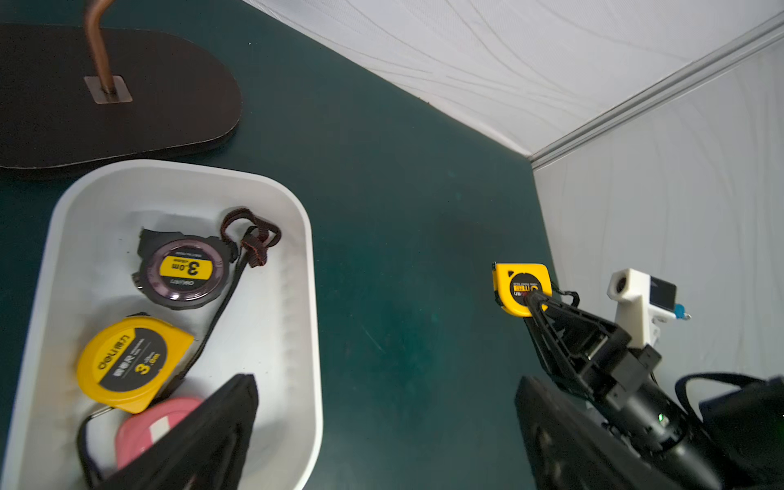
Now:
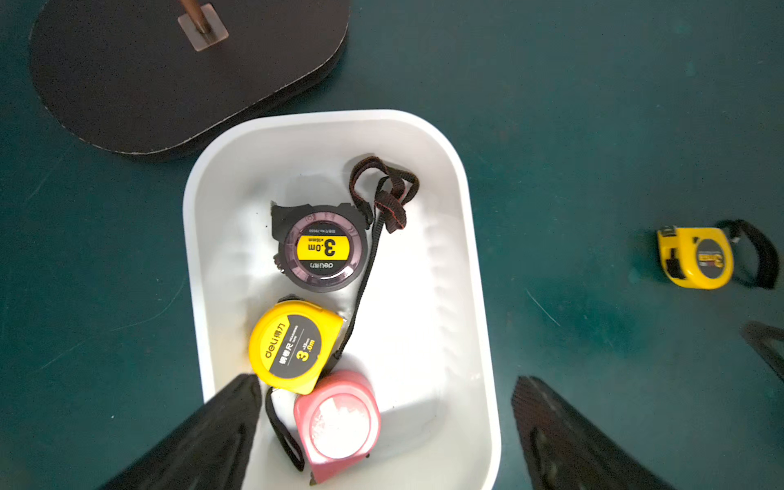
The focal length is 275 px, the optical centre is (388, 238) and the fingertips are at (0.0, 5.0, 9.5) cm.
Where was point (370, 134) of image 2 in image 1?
[245, 192]
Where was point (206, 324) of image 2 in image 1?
[43, 327]
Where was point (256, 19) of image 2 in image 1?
[160, 97]
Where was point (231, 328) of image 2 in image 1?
[65, 338]
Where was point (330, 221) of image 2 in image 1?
[198, 247]
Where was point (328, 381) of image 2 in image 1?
[166, 400]
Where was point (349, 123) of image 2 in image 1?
[229, 178]
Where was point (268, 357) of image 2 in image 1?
[101, 368]
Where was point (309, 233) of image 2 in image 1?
[175, 255]
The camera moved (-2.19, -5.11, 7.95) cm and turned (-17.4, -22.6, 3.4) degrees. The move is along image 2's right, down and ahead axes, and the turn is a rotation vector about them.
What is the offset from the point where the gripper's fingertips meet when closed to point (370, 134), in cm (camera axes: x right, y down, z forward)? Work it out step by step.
Same point in image 1: (245, 192)
Lens distortion: small, but non-square pixels can throw off triangulation
Estimated depth ≈ 18.4 cm
Right of the camera ≈ -1.2 cm
Down from the camera ≈ -6.5 cm
Offset = (right, down, depth) - fingertips = (-1.2, -6.5, 18.4) - (0.0, 5.0, 9.5) = (-1.2, -11.5, 8.9) cm
Between the fingers? no
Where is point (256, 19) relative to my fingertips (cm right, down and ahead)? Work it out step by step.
Same point in image 1: (160, 97)
Lens distortion: small, but non-square pixels can throw off triangulation
Estimated depth ≈ 19.5 cm
Right of the camera ≈ -9.4 cm
Down from the camera ≈ -14.5 cm
Offset = (right, down, depth) - fingertips = (-9.4, -14.5, 19.5) - (0.0, 5.0, 9.5) = (-9.4, -19.5, 10.0) cm
Between the fingers? no
